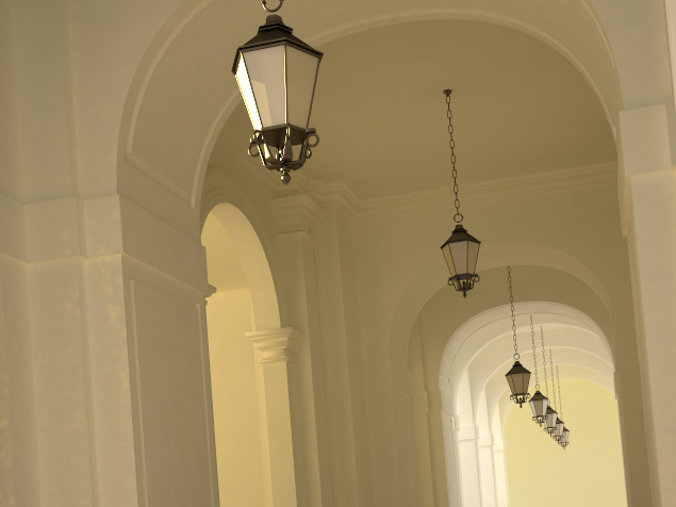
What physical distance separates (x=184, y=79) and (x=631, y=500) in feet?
31.5

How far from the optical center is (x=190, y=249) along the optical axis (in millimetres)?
8148

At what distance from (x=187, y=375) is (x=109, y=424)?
1089 mm

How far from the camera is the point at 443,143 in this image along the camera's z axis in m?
13.5

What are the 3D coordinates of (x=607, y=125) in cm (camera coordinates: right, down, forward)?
(370, -173, 1327)

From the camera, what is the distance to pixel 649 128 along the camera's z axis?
6130 mm

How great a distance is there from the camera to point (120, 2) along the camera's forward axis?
7.52m

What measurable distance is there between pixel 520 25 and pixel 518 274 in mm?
11782

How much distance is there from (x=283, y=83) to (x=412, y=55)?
631cm

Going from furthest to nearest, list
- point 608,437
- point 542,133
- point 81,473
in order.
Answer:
point 608,437, point 542,133, point 81,473

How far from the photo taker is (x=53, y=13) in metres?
7.54

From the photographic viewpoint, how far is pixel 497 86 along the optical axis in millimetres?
11953

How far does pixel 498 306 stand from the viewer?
19.3m

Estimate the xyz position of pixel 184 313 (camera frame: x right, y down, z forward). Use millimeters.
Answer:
(-1266, 502, 7899)

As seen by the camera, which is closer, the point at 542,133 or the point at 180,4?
the point at 180,4

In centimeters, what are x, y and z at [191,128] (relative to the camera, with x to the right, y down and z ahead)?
(-120, -99, 824)

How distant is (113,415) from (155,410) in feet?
1.33

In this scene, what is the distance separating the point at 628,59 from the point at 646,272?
139 cm

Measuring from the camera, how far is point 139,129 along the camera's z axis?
755 centimetres

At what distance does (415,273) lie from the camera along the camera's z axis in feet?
50.1

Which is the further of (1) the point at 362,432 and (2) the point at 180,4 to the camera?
(1) the point at 362,432

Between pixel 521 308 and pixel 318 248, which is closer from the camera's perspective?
pixel 318 248

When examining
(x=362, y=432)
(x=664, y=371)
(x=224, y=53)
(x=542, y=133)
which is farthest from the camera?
(x=362, y=432)
